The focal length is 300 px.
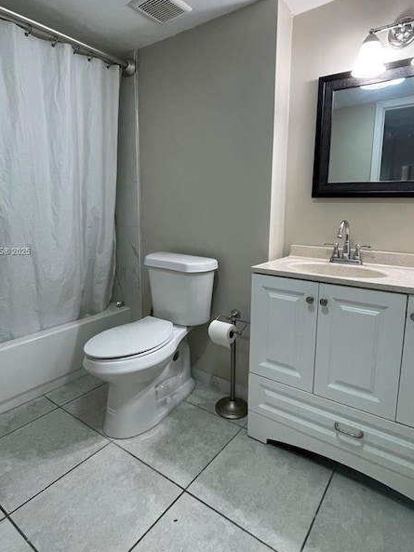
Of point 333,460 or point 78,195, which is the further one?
point 78,195

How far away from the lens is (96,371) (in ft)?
4.57

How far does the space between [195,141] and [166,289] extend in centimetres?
87

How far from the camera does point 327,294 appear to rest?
1.20 metres

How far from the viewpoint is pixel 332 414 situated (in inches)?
50.7

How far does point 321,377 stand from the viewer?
1.28 meters

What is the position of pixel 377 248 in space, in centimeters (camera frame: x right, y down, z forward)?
(82, -14, 146)

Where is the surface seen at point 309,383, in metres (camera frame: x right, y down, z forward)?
(0.43, 0.44, 1.32)

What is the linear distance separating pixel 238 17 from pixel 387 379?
180 cm

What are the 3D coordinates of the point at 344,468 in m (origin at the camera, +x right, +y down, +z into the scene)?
(0.58, 0.81, 1.37)

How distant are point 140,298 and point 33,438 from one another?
3.32 feet

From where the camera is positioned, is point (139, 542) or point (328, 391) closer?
point (139, 542)

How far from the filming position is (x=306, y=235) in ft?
5.40

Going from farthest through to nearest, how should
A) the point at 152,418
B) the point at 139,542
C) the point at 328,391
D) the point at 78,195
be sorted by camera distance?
the point at 78,195
the point at 152,418
the point at 328,391
the point at 139,542

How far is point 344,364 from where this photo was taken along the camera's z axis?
121 centimetres

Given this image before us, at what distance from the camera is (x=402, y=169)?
52.6 inches

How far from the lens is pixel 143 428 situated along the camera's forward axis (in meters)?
1.56

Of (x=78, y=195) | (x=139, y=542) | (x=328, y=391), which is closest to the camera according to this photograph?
(x=139, y=542)

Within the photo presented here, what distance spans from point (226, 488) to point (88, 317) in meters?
1.33

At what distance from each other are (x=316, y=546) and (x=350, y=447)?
0.35m

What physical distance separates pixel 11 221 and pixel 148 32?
1336mm

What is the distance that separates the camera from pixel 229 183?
1646mm

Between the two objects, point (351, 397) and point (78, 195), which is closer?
point (351, 397)
